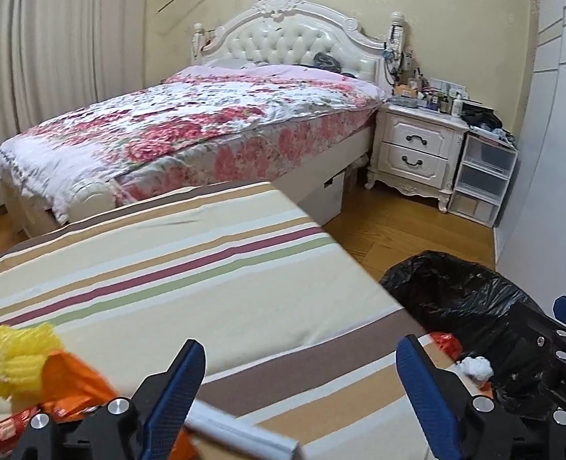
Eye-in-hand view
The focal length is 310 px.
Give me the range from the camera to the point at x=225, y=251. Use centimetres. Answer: About 28 centimetres.
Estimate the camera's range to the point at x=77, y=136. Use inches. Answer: About 30 inches.
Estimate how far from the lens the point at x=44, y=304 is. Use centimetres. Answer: About 22 centimetres.
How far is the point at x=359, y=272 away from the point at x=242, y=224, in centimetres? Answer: About 13 centimetres.
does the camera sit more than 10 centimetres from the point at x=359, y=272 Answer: Yes.
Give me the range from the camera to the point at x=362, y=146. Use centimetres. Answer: About 167 centimetres.
